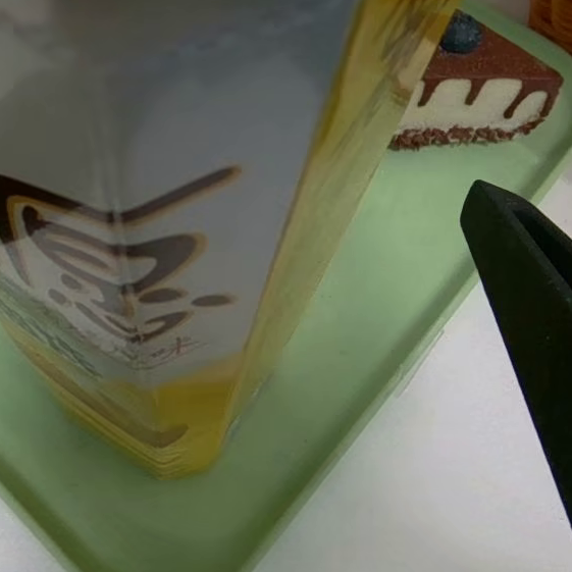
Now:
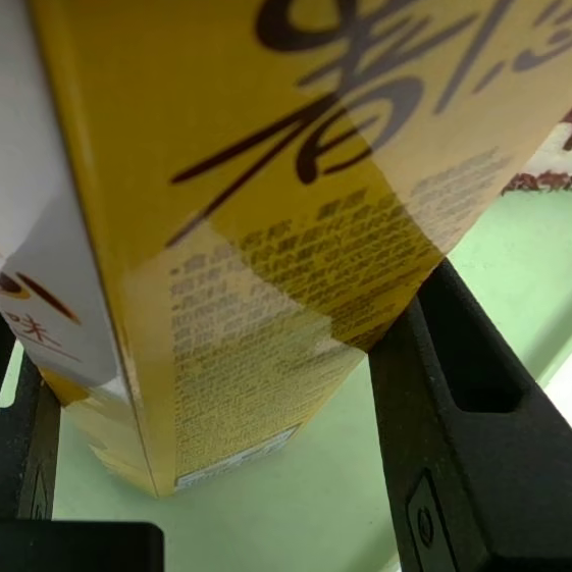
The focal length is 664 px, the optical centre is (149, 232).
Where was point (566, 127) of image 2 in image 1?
[463, 84]
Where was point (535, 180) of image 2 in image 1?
[445, 135]
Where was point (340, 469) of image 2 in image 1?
[277, 395]
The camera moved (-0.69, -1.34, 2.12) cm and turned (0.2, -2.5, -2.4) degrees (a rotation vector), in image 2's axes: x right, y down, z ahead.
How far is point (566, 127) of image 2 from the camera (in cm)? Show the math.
Same point in image 1: (463, 84)
Lens distortion: small
With the camera's turn undone = (463, 84) rotated by (-0.2, 2.5, 2.4) degrees = (505, 97)
Parallax in x = 505 - 566 = -61 px
Pixels from centre = 505 - 149 = 356 px
Depth = (focal length · move right - pixels from centre · move ahead) / parallax = (664 · (-0.69) - 356 · 2.12) / (-61) = (-458.16 - 754.72) / (-61) = -1212.88 / (-61) = 19.9 cm
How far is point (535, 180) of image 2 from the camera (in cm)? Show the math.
Same point in image 1: (445, 135)
Lens distortion: small
With the camera's turn undone = (445, 135) rotated by (-0.2, 2.5, 2.4) degrees = (484, 149)
Parallax in x = 484 - 535 = -51 px
Pixels from centre = 484 - 149 = 335 px
Depth = (focal length · move right - pixels from centre · move ahead) / parallax = (664 · (-0.69) - 335 · 2.12) / (-51) = (-458.16 - 710.2) / (-51) = -1168.36 / (-51) = 22.9 cm
